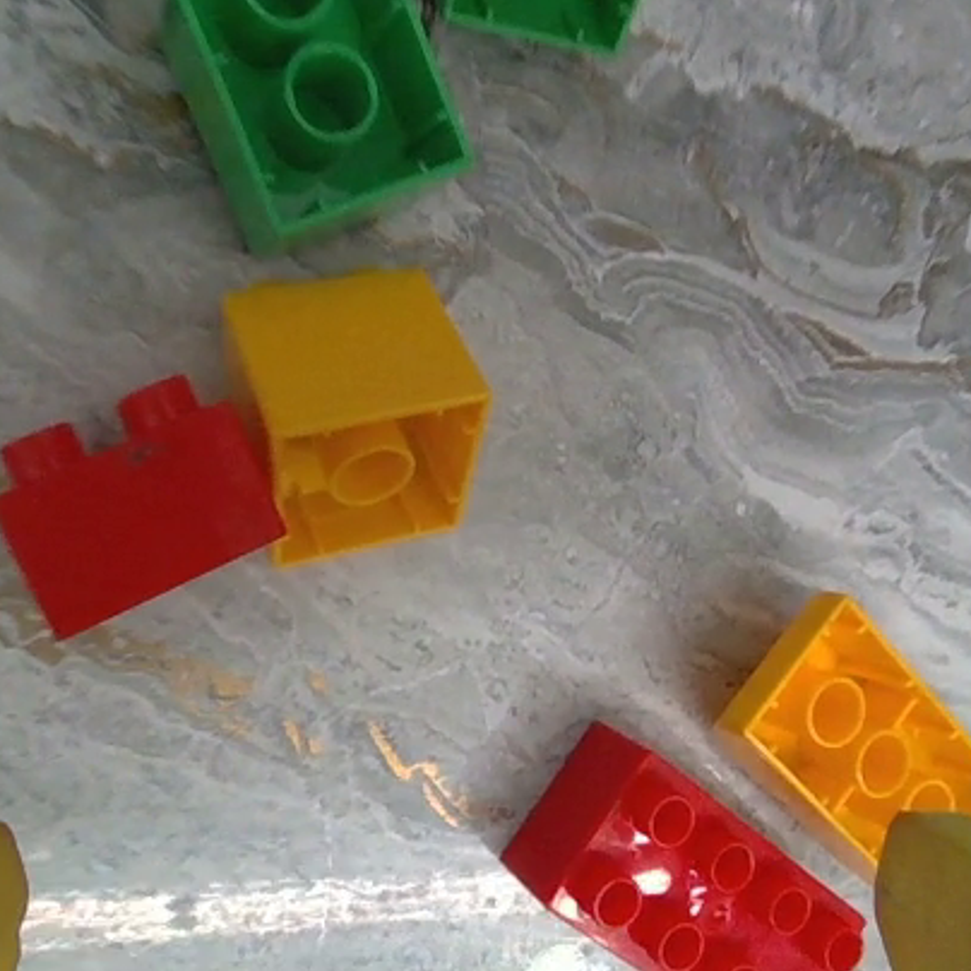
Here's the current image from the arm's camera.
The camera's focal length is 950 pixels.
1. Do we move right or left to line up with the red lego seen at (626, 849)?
right
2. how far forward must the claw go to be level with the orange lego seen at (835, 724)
0.070 m
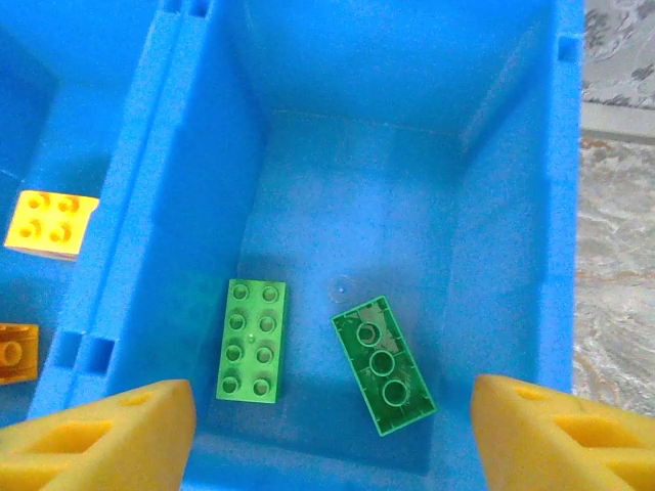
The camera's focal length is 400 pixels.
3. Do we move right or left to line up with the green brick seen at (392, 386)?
right
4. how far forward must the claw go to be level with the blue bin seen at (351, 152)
0.187 m
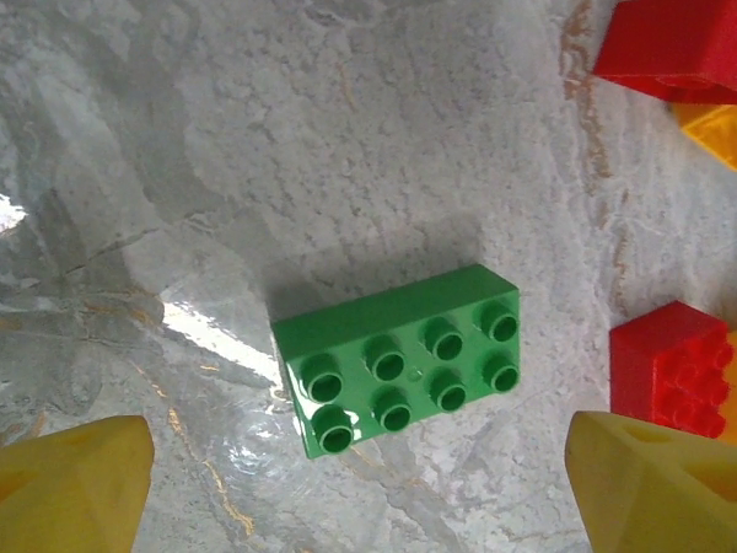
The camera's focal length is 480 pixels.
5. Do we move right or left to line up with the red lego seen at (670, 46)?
right
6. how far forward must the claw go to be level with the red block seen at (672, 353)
0.061 m
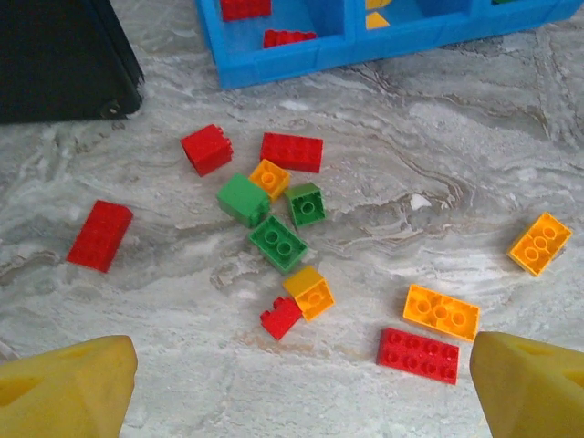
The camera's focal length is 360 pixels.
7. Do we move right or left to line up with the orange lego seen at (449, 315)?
right
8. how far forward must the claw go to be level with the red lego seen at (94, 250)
0.210 m
